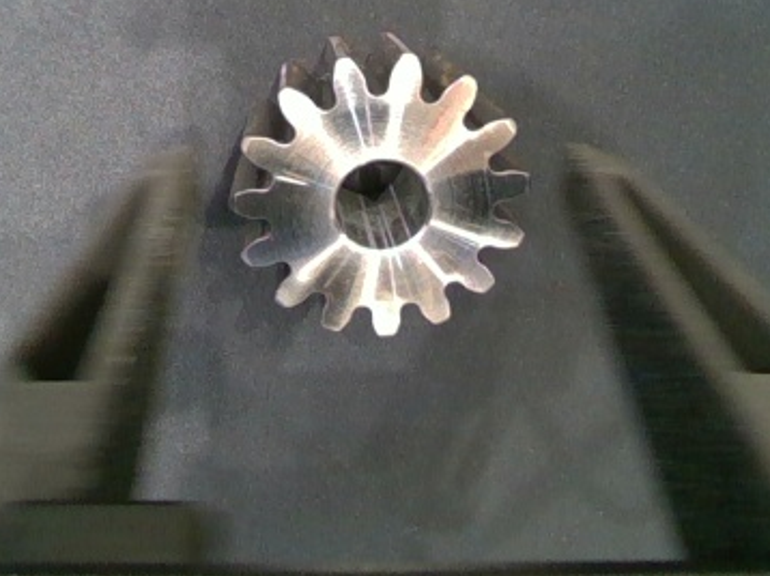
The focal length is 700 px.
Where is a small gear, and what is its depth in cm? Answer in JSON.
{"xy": [377, 196], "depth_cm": 11.6}
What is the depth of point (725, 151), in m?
0.15
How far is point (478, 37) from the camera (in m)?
0.14
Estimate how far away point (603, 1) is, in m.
0.14
